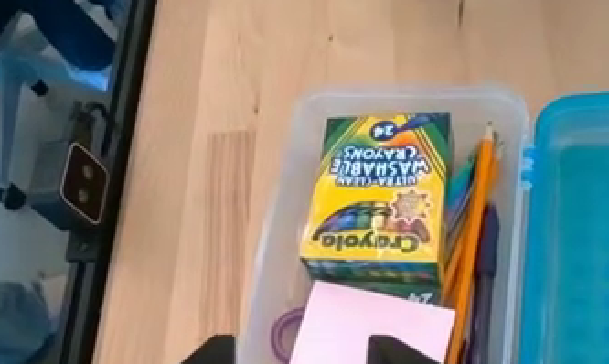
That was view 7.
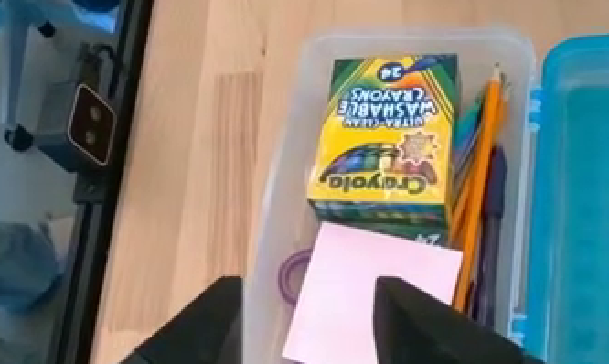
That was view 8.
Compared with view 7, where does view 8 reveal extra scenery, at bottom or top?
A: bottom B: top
A
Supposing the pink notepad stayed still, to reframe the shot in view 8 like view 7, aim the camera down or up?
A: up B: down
A
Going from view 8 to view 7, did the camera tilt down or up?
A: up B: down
A
